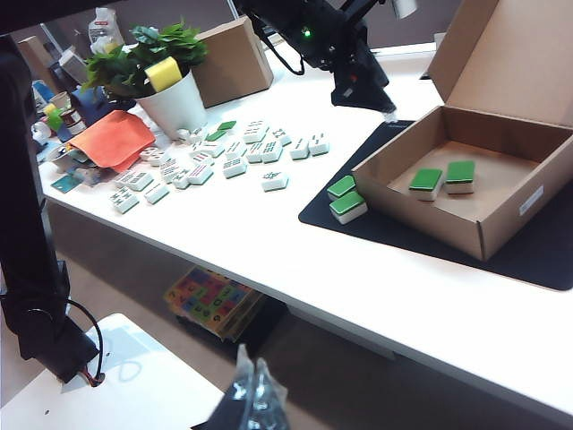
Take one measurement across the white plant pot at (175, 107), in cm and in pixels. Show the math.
Physical size ≈ 13.5 cm
Opposite edges: (154, 121), (200, 97)
Apparent size = √((200 - 154)² + (121 - 97)²) = 52 px
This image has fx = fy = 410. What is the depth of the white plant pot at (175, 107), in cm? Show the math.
Distance = focal length · physical size / apparent size = 410 · 13.5 / 52 = 106.4 cm
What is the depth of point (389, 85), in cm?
87.9
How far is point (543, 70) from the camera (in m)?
0.535
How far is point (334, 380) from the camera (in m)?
1.241
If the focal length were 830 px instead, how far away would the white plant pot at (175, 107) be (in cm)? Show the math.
Distance = focal length · physical size / apparent size = 830 · 13.5 / 52 = 215.5 cm
